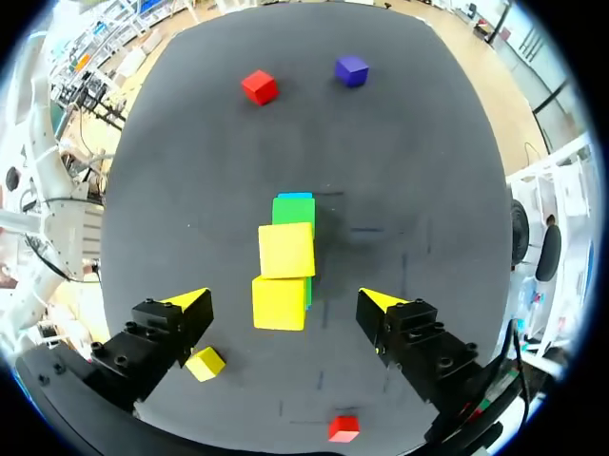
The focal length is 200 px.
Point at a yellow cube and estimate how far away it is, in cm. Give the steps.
Location: (286, 244)
Endpoints: (259, 252), (313, 249)
Apparent size = √((313 − 259)² + (252 − 249)²) = 54 px
Physical size ≈ 3.0 cm
Distance = focal length × physical size ÷ apparent size = 200 × 3.0 ÷ 54 = 11.1 cm
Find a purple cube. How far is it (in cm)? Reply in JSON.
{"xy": [352, 70], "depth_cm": 18.4}
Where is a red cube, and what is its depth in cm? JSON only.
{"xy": [259, 85], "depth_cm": 19.6}
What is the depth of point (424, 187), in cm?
18.7
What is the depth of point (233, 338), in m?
0.19
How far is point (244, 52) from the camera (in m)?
0.24
